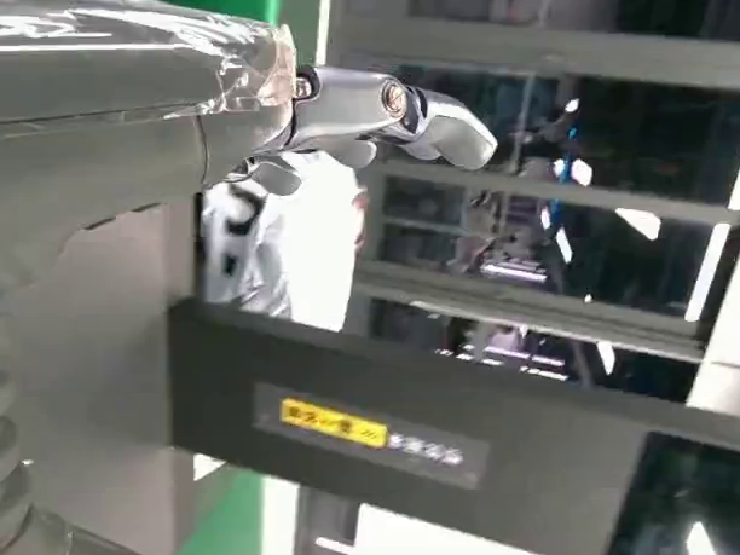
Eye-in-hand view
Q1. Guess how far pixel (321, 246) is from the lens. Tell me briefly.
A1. 61.7 centimetres or so.

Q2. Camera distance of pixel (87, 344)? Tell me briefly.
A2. Approximately 36.5 centimetres.

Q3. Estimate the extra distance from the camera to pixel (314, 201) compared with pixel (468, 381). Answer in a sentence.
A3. Pixel (314, 201) is 20.4 centimetres farther back.

